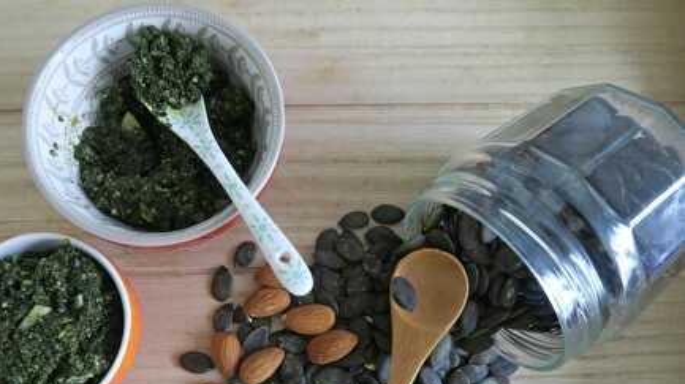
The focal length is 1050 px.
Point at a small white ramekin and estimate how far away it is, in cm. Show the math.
Position in the image: (79, 103)
Endpoints: (26, 147), (272, 68)
Size in the image = √((272 − 26)² + (147 − 68)²) = 258 px
Real size ≈ 11.1 cm
Distance = focal length × real size ÷ size in the image = 1050 × 11.1 ÷ 258 = 45.2 cm
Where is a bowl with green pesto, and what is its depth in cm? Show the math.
Position in the image: (132, 143)
Endpoints: (34, 177), (271, 70)
Size in the image = √((271 − 34)² + (177 − 70)²) = 260 px
Real size ≈ 11.2 cm
Distance = focal length × real size ÷ size in the image = 1050 × 11.2 ÷ 260 = 45.2 cm
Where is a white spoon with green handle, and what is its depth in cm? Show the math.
Position in the image: (187, 116)
Endpoints: (143, 27), (301, 293)
Size in the image = √((301 − 143)² + (293 − 27)²) = 309 px
Real size ≈ 13.2 cm
Distance = focal length × real size ÷ size in the image = 1050 × 13.2 ÷ 309 = 44.9 cm
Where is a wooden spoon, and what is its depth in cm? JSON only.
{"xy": [407, 362], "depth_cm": 44.9}
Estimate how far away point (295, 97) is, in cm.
50.2
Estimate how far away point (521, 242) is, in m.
0.422
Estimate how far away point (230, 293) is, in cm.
48.0
